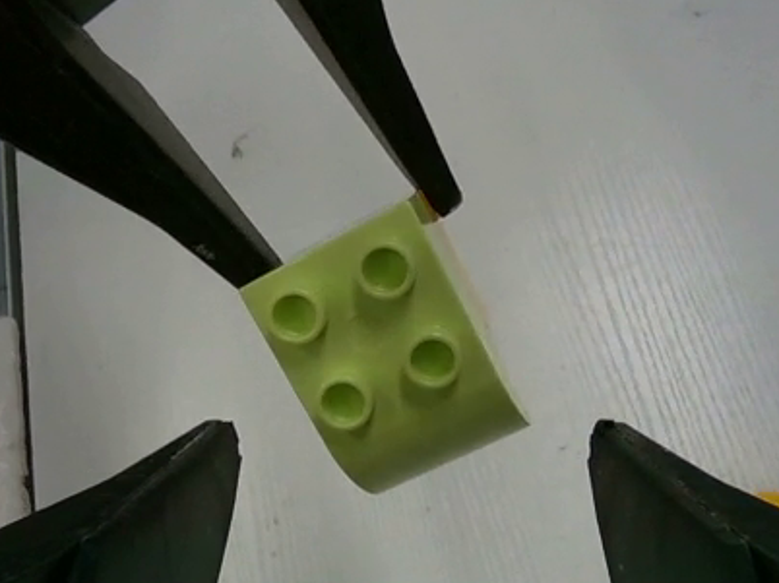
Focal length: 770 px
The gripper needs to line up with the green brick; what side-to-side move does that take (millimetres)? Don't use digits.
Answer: left: six millimetres
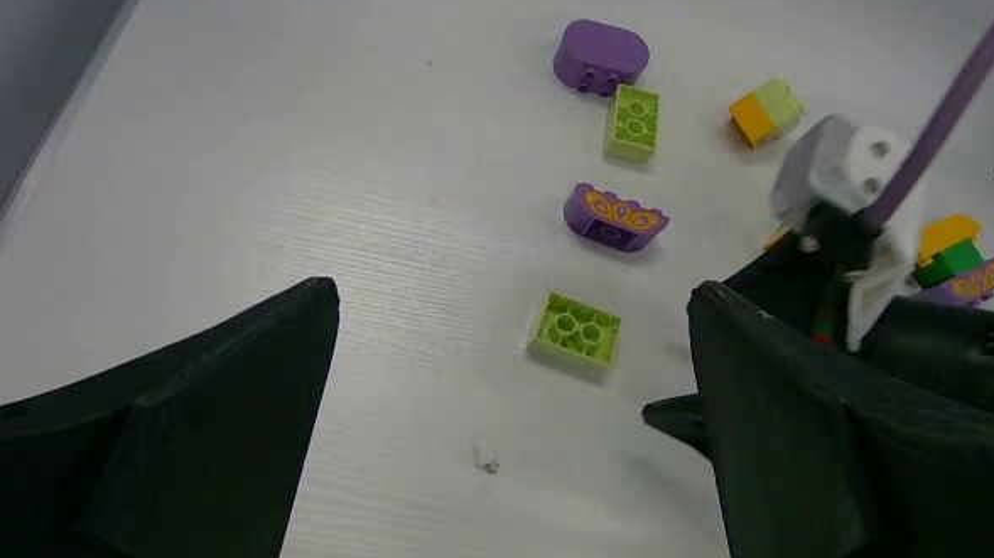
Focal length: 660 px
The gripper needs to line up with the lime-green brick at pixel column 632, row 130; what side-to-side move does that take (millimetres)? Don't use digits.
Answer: right: seventy-two millimetres
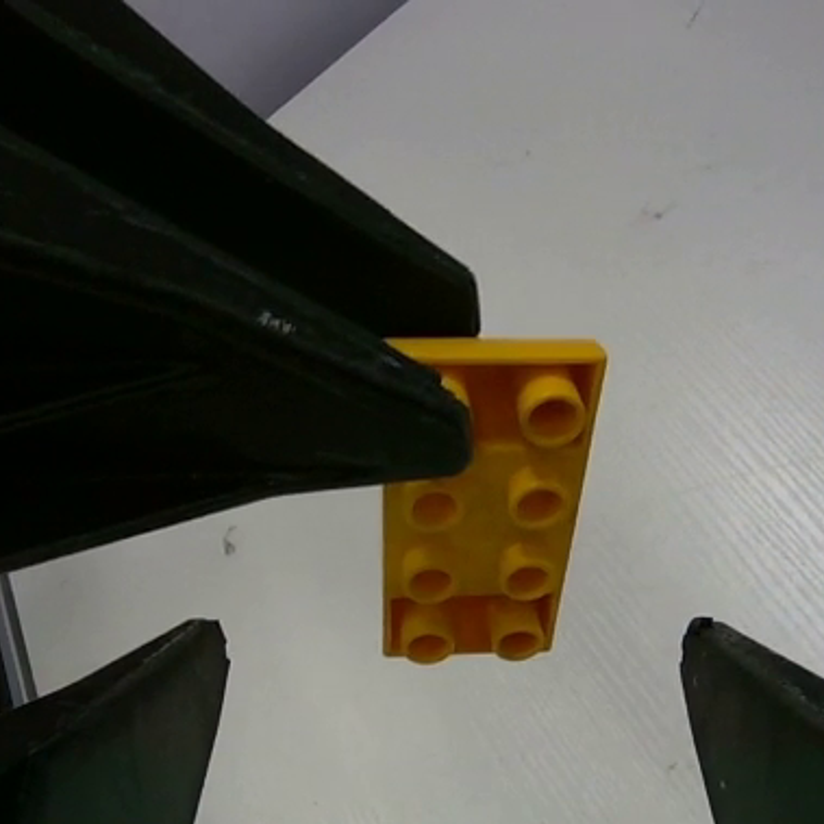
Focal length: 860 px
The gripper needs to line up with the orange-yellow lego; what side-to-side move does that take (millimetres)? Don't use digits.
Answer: right: five millimetres
